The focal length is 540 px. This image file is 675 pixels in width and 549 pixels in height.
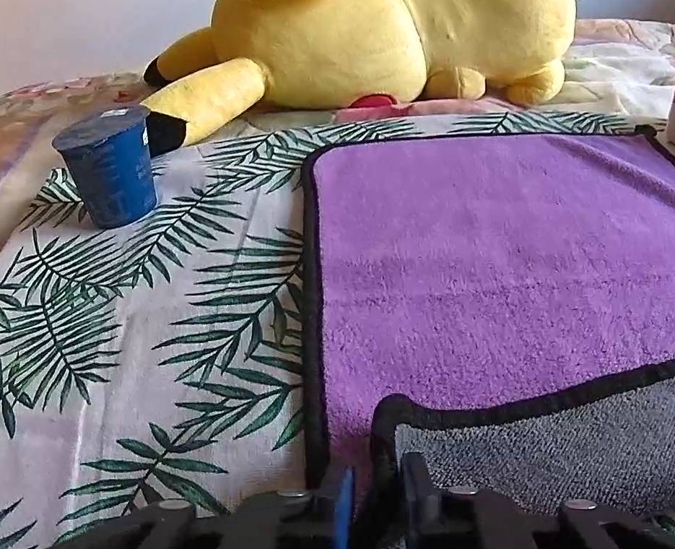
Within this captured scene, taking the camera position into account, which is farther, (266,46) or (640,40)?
(640,40)

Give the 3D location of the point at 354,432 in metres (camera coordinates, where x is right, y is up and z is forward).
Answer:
(0.006, -0.056, 0.185)

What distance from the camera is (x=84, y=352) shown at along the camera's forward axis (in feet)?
0.801

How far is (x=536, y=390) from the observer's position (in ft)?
0.641

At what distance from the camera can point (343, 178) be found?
0.348m

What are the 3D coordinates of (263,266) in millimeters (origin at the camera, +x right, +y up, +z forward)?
(-39, 4, 284)

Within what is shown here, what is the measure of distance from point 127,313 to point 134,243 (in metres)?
0.071

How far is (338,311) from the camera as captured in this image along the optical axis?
0.787 feet

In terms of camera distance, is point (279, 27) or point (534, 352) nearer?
point (534, 352)

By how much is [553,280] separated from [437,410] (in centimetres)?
10.6

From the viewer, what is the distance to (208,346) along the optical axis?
239mm

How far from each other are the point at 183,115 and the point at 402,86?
215 mm

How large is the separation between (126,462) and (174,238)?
0.528 feet

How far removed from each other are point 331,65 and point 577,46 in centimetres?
44.7

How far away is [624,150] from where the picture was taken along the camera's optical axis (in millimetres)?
369

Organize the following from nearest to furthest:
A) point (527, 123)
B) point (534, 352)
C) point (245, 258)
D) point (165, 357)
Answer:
point (534, 352) → point (165, 357) → point (245, 258) → point (527, 123)

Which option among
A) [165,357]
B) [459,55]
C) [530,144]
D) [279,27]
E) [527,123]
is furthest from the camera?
[459,55]

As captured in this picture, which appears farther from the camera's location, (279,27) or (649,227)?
(279,27)

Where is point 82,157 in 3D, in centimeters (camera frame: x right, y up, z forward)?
(-16.0, 7.7, 30.6)

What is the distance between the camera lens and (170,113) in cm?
43.0

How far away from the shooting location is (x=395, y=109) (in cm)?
50.2

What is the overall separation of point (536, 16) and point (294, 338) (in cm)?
44.8

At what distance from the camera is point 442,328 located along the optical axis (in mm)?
229
